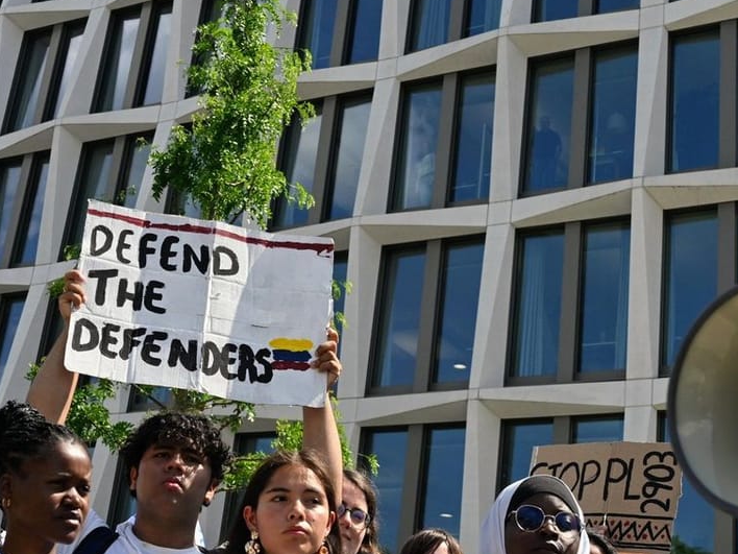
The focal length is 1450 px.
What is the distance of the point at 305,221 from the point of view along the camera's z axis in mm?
23594

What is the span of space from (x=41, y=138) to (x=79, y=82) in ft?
4.16

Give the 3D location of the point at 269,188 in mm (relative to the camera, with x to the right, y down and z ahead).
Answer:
(-1010, -902, 14835)

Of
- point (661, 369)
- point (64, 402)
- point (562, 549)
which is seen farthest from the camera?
point (661, 369)

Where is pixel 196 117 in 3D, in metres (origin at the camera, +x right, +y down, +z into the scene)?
(-1.83, -1.70, 15.55)

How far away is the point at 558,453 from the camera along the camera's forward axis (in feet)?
34.2

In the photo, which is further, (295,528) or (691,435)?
(295,528)

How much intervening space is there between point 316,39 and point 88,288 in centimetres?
1857

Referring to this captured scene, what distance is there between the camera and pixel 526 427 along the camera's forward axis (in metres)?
20.5

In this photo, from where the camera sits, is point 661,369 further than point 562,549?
Yes

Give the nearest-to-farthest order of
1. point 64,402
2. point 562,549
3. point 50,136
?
point 562,549 → point 64,402 → point 50,136

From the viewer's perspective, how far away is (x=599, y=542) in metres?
5.07

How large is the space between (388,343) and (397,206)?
7.36 feet

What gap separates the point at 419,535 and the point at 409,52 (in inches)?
737

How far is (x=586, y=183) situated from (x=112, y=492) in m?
9.23

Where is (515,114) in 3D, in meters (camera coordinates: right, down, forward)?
(2.24, -2.47, 21.99)

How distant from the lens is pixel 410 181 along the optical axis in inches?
906

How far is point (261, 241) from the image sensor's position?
727cm

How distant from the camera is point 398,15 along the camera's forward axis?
2384 centimetres

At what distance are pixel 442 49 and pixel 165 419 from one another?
18.0 meters

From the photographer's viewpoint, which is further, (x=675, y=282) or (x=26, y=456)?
(x=675, y=282)

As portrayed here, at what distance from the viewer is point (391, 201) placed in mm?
22899

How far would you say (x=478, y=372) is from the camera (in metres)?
20.6
